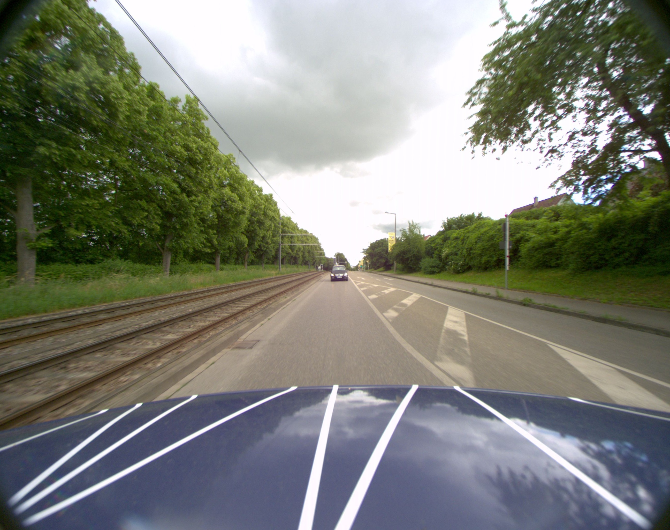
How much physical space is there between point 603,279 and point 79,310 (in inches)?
863

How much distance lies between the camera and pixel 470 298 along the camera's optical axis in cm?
1212

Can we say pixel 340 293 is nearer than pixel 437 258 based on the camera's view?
Yes

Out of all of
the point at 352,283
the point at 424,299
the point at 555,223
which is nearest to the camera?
the point at 424,299

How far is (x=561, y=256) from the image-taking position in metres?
14.0

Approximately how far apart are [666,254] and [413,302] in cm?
1083

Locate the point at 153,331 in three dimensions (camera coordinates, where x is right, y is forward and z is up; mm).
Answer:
(-4848, 6257, -1694)

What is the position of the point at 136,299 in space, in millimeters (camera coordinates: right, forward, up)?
(-9419, 11073, -1480)

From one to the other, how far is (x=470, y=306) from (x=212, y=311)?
1037cm

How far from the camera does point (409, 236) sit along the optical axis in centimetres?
3418

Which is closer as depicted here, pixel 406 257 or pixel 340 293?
pixel 340 293

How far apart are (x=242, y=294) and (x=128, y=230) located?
893cm

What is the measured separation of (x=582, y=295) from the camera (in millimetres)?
10016

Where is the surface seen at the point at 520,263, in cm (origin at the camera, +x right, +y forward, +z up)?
(1373, 1754, 34)

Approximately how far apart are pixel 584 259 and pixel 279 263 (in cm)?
5093

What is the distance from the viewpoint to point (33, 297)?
797cm

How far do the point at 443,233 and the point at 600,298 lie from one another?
2033cm

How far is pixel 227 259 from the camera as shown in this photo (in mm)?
30787

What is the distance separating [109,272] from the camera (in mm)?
14062

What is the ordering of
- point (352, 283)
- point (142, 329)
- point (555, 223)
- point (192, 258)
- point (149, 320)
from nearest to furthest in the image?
point (142, 329) < point (149, 320) < point (555, 223) < point (352, 283) < point (192, 258)

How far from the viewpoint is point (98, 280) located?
13425 mm

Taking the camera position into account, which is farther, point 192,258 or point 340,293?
point 192,258

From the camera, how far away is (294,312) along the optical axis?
867 cm
